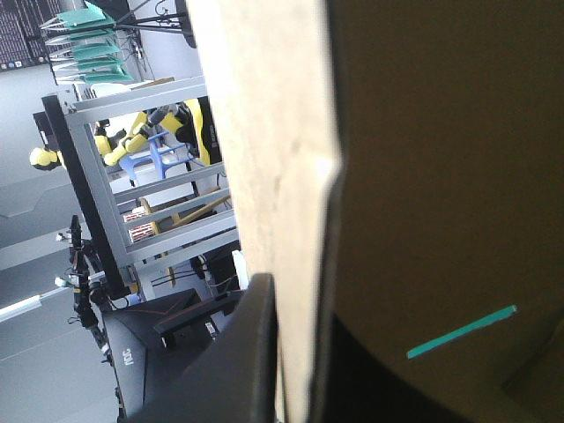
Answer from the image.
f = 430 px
Question: So how far is the surface at <107, 240> from the surface at <85, 165>? Reply in plain English.
Answer: It's about 20.3 cm.

Question: Give the depth of the surface at <85, 165> relative to the camera. Reply in plain English.
Answer: Looks like 104.7 cm.

Question: how far away is the surface at <381, 374> from the camera in this shot
Reply in plain English.
Answer: It's roughly 7.1 cm from the lens.

Question: What depth does the camera see the surface at <60, 122> at? Reply in plain English.
Answer: Close to 101.0 cm.

Question: The surface at <88, 168> — depth? Reply in plain English.
Answer: Roughly 105.1 cm.

